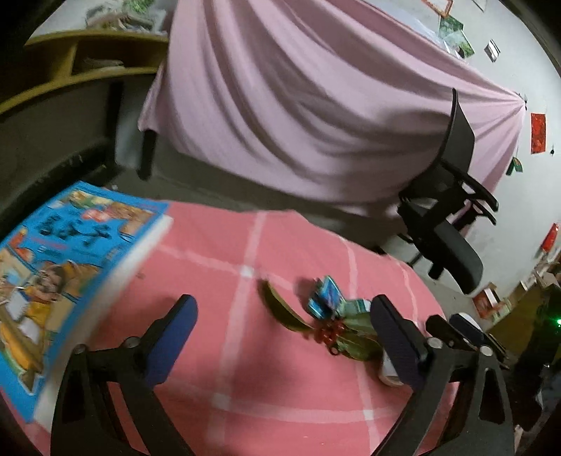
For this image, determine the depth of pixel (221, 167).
32.9 in

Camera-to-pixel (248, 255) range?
7.2 in

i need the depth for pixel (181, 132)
28.2 in

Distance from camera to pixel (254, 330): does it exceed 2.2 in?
yes

